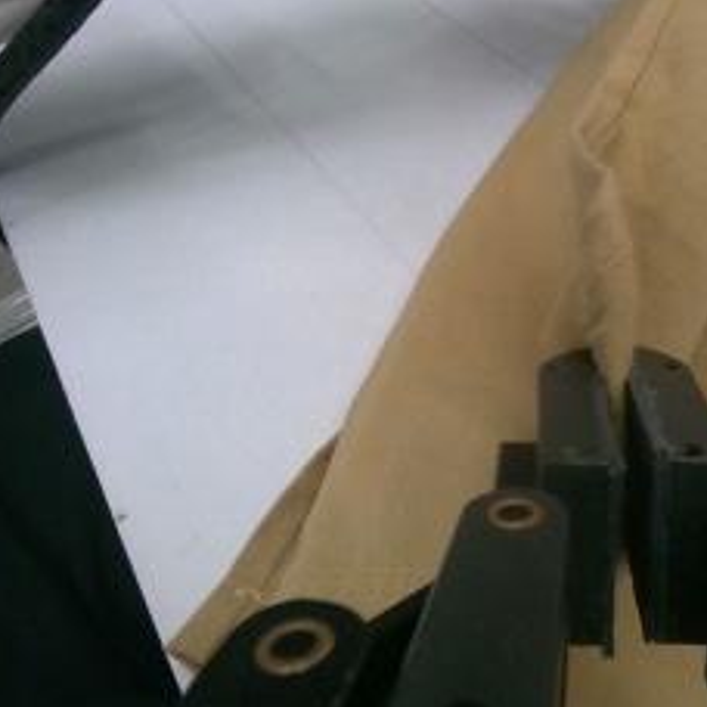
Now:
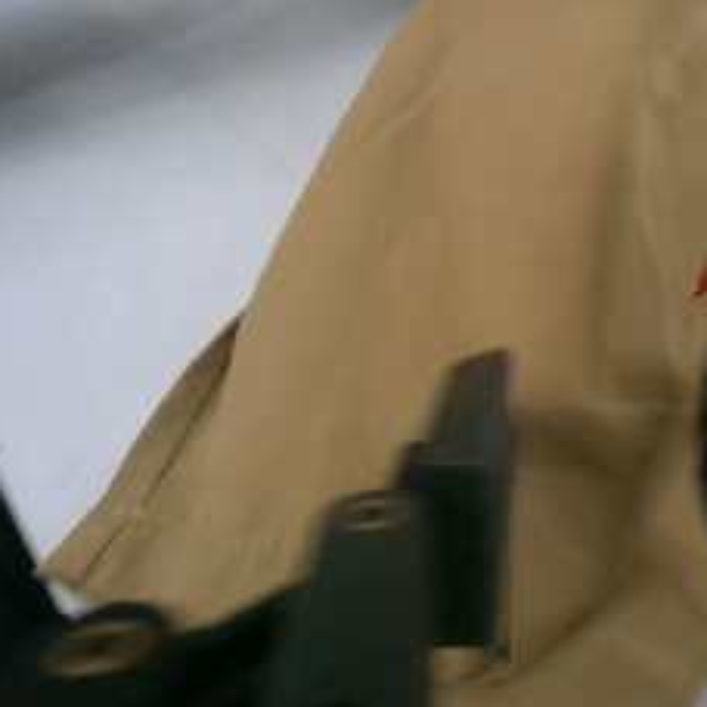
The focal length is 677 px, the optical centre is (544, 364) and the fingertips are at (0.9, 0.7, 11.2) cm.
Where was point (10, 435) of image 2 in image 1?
[136, 499]
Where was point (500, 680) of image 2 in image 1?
out of view
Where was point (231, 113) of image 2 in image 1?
[350, 193]
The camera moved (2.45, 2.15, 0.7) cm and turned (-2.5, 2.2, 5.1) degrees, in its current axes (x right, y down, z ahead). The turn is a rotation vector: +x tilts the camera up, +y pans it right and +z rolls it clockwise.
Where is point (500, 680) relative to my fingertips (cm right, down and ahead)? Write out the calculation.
In image 1: out of view, so can't triangulate
Depth ≈ 11.7 cm
Right of the camera = (x - centre x) × depth / focal length = (500 - 544) × 11.7 / 677 = -0.8 cm
Down from the camera = (y - centre y) × depth / focal length = (680 - 364) × 11.7 / 677 = 5.5 cm
From the fingertips = (right, down, depth) - fingertips = (-0.8, 5.5, 11.7) - (0.9, 0.7, 11.2) = (-1.7, 4.8, 0.5) cm
Between the fingers? no
